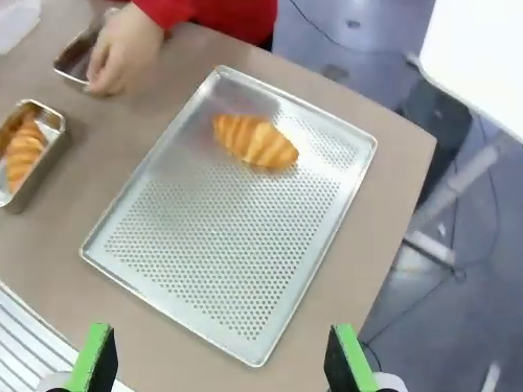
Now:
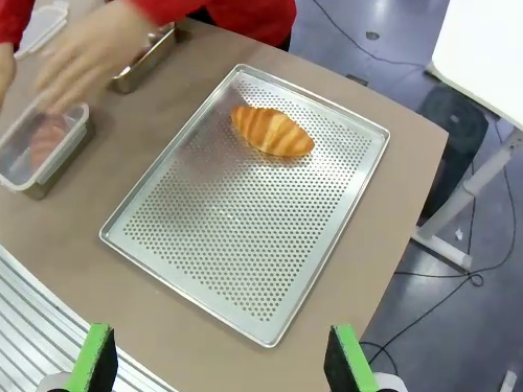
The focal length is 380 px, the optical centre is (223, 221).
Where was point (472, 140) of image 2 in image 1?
[455, 137]
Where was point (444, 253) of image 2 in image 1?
[426, 248]
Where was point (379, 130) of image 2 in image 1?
[366, 137]
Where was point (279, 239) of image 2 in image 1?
[265, 255]
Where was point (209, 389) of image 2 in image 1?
out of view
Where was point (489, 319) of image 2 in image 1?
[471, 313]
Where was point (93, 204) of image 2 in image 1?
[73, 219]
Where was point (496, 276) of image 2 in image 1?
[479, 271]
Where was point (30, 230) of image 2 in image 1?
[9, 246]
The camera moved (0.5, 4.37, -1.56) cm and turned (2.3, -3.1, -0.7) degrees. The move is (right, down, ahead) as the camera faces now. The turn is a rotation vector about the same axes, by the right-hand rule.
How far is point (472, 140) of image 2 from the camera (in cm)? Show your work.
Same point in image 1: (455, 137)
Lens distortion: too large to triangulate
Depth ≈ 111.3 cm
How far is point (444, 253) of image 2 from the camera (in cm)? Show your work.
Same point in image 1: (426, 248)
Lens distortion: too large to triangulate
Depth ≈ 136.0 cm
